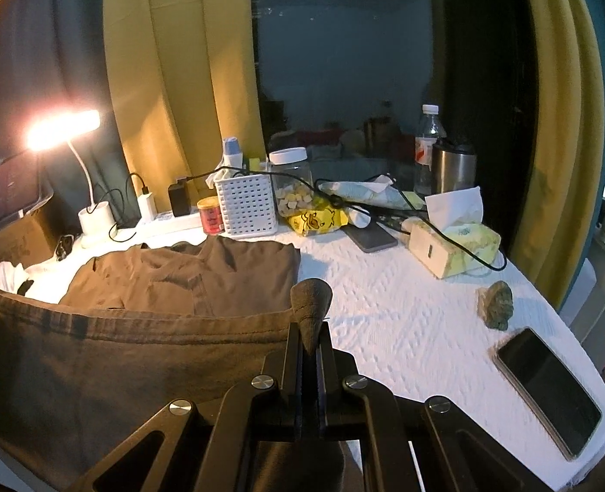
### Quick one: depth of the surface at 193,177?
516 millimetres

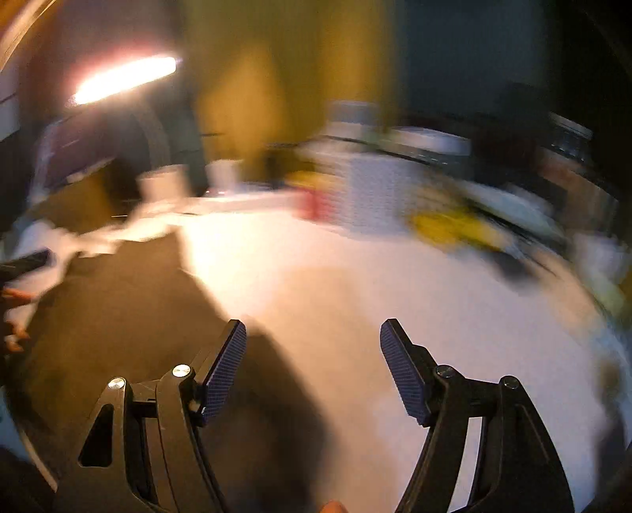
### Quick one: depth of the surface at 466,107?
444 millimetres

